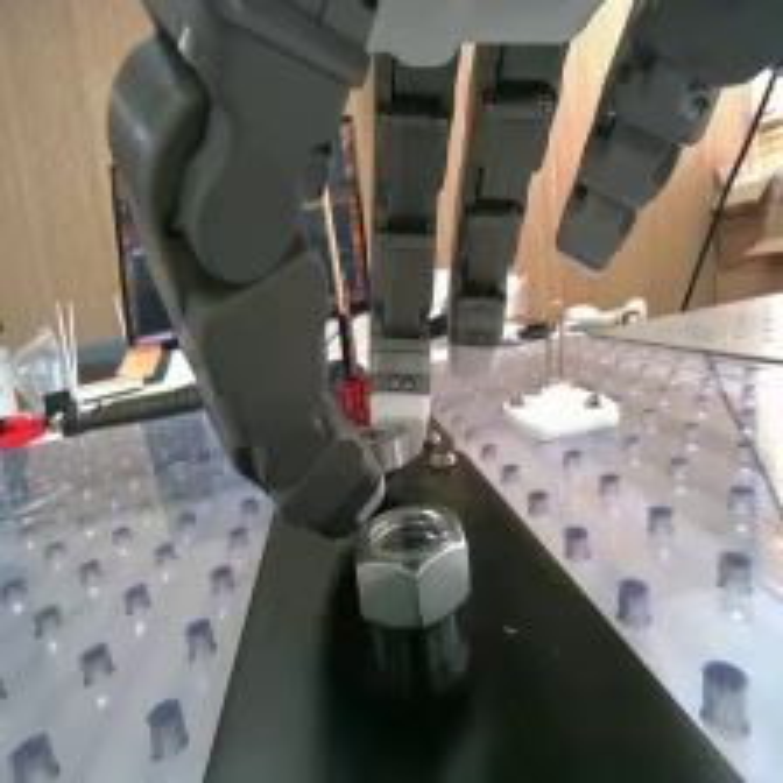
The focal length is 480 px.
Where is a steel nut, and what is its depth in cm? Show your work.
Location: (414, 578)
Edge pixels: (359, 572), (467, 561)
Apparent size = sqrt((467 - 359)**2 + (572 - 561)**2) = 109 px
Real size ~ 1.8 cm
Depth = focal length * real size / apparent size = 480 * 1.8 / 109 = 7.9 cm
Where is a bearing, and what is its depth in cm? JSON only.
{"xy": [396, 445], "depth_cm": 14.5}
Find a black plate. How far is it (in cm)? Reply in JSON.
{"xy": [543, 672], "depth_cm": 7.8}
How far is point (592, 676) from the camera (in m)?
0.076
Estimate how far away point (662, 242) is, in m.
2.831
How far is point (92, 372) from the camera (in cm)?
223.2
